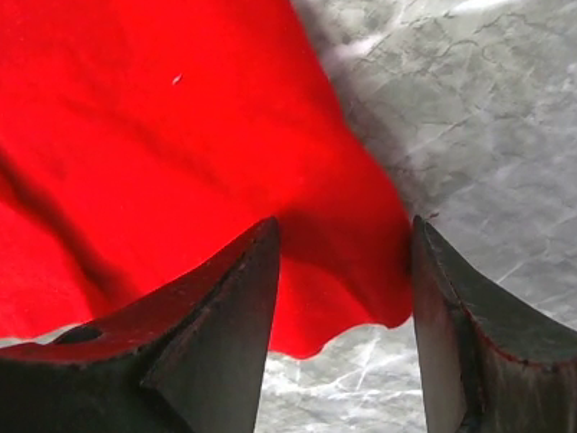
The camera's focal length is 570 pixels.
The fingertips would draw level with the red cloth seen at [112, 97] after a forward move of 0.023m.
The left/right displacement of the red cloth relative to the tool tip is 0.058m to the left.
